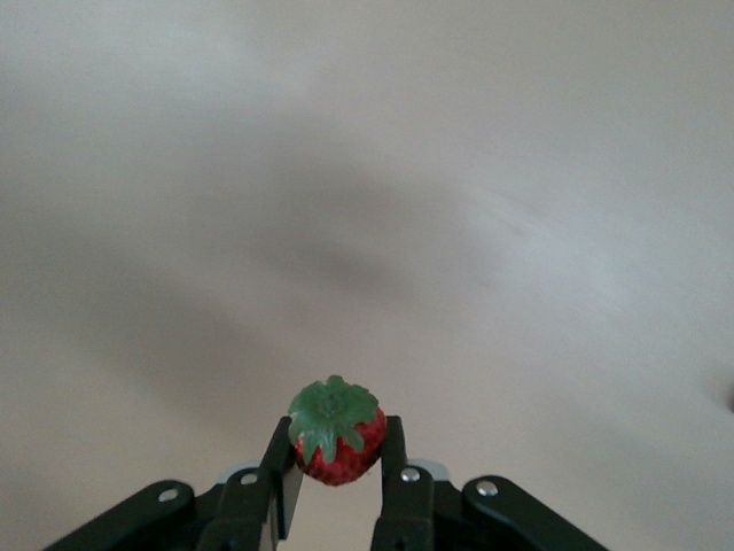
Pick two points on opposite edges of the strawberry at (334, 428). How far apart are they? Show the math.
True size ≈ 3.2 cm
Opposite edges: (311, 476), (357, 384)
Size in the image = √((357 − 311)² + (476 − 384)²) = 103 px
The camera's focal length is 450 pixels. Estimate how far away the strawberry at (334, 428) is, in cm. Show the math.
Depth = focal length × true size / size in the image = 450 × 3.2 / 103 = 14.0 cm
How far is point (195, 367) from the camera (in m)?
0.407
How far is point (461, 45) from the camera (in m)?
0.332
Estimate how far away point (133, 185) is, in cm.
39.1
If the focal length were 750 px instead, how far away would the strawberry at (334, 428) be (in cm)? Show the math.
Depth = focal length × true size / size in the image = 750 × 3.2 / 103 = 23.3 cm
